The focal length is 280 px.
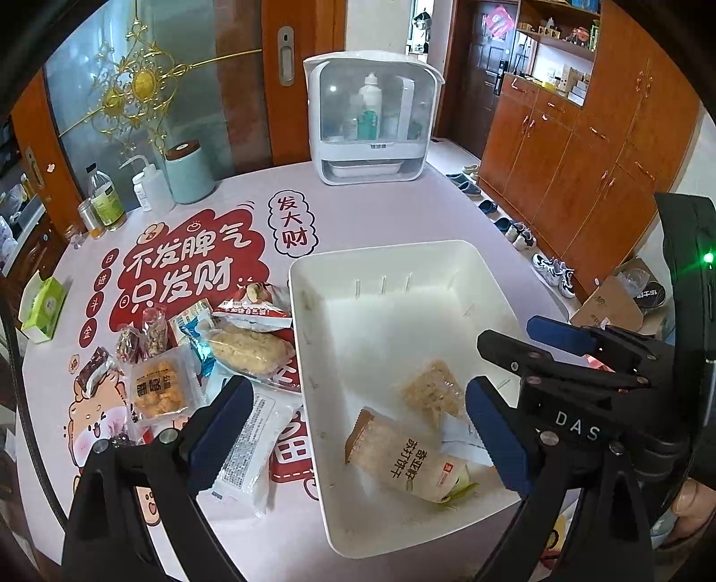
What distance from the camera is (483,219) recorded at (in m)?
0.520

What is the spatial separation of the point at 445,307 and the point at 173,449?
0.371 meters

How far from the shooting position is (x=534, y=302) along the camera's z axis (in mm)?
396

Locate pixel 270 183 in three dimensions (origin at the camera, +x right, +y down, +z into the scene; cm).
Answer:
(-19.8, -27.6, 57.0)

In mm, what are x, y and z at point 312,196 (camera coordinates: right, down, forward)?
(-90, -221, 535)

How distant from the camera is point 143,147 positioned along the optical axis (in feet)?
1.488

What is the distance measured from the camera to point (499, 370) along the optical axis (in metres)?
0.306

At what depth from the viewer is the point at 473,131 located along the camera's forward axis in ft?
7.587

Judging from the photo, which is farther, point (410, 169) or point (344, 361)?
point (410, 169)

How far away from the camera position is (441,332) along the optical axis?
1.170ft

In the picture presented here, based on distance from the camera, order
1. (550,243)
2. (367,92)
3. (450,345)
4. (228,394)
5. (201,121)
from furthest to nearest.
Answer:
1. (550,243)
2. (201,121)
3. (367,92)
4. (450,345)
5. (228,394)

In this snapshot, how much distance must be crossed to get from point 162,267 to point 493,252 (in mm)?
615

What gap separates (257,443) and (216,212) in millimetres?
472

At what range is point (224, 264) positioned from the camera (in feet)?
1.374

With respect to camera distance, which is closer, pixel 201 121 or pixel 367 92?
pixel 367 92

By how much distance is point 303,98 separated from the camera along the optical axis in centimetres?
51.1

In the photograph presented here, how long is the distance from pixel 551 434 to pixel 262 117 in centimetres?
74.7

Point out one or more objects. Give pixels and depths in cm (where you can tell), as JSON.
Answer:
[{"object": "beige cracker pack", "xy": [407, 461], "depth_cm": 24.0}, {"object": "white bin", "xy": [313, 340], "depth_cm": 33.5}, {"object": "teal canister", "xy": [188, 170], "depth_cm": 46.7}, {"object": "green tissue box", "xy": [43, 309]}, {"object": "white sterilizer cabinet", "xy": [372, 117], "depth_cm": 46.6}, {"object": "white wrapper", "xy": [246, 452], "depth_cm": 22.8}]
